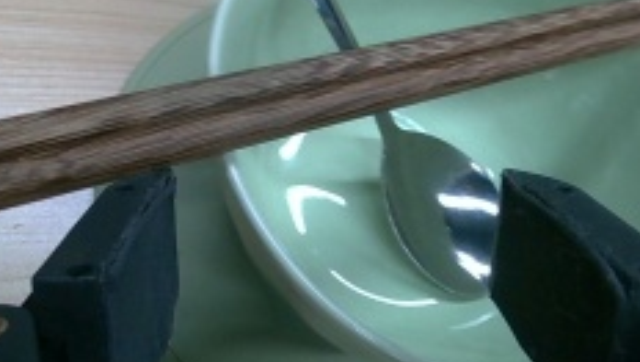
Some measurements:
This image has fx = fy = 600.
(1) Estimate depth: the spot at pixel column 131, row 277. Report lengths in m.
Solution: roughly 0.076 meters
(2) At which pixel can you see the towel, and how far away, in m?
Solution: no towel in view
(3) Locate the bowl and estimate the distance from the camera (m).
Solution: column 566, row 117, 0.175 meters
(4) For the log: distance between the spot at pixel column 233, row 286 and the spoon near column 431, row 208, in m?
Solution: roughly 0.057 meters
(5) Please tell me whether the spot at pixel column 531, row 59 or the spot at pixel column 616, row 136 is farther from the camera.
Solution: the spot at pixel column 616, row 136
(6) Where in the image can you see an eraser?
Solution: no eraser visible
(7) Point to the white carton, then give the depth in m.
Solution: white carton not found
